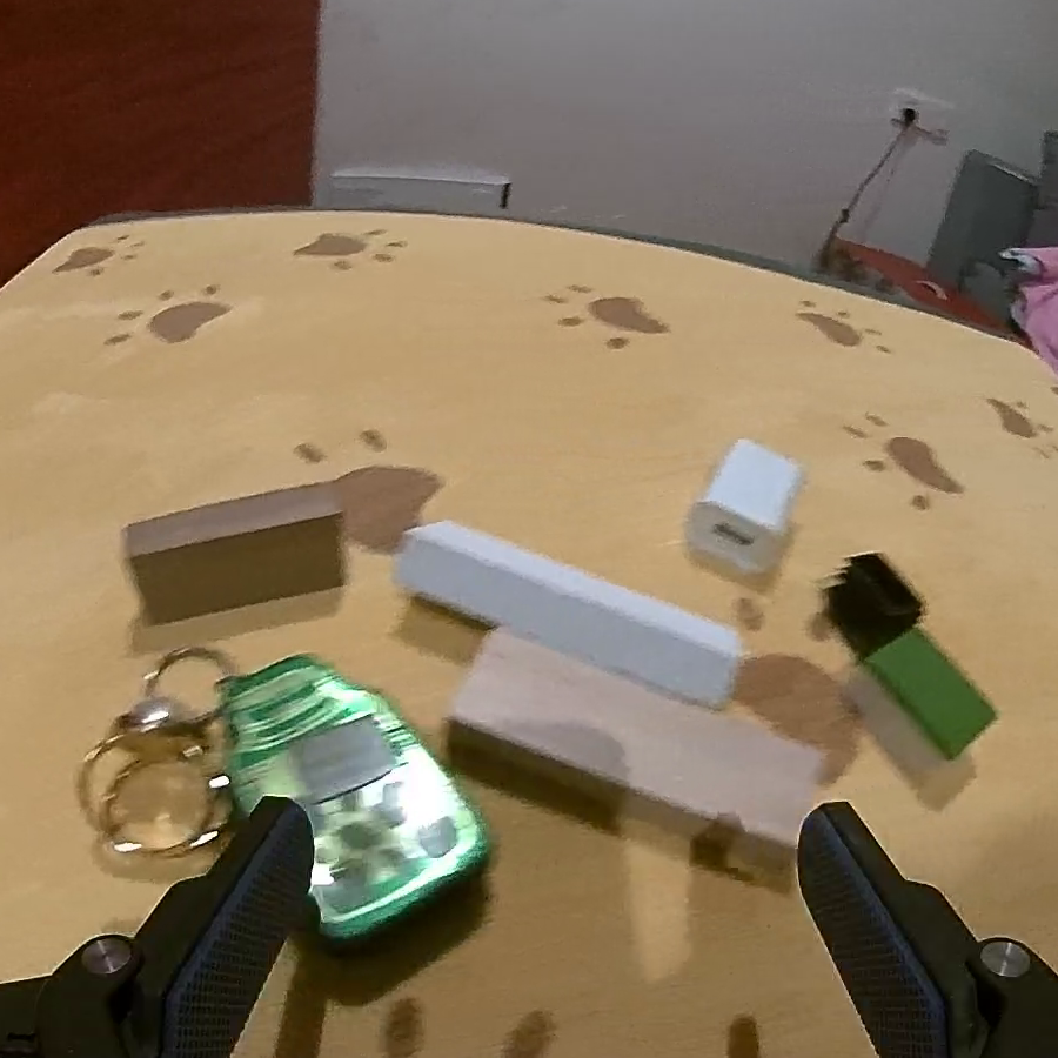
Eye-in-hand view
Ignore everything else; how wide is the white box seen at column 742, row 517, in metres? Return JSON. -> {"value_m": 0.028}
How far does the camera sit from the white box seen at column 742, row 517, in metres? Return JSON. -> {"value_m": 0.221}
